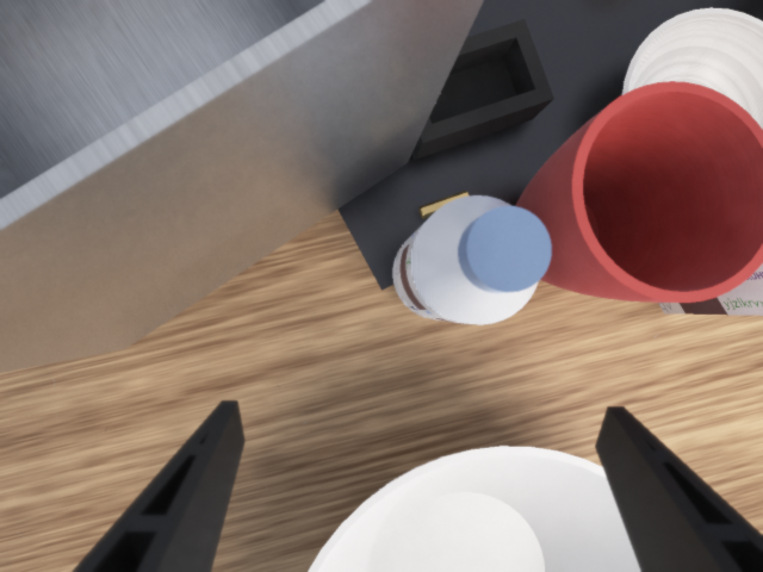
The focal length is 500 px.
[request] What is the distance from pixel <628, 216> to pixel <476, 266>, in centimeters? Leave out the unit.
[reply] 15
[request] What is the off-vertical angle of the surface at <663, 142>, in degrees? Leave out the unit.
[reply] 5
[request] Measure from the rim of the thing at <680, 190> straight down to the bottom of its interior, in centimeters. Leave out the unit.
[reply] 11
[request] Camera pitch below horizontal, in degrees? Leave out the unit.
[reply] 85
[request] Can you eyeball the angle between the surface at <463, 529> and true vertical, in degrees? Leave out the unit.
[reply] 90
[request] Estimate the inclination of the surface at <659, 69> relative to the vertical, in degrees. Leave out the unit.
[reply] 50
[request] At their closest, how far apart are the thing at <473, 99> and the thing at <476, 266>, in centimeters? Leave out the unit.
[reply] 4
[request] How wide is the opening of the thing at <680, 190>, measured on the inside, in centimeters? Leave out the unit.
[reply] 8
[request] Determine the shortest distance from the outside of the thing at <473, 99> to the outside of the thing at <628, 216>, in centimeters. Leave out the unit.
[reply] 3
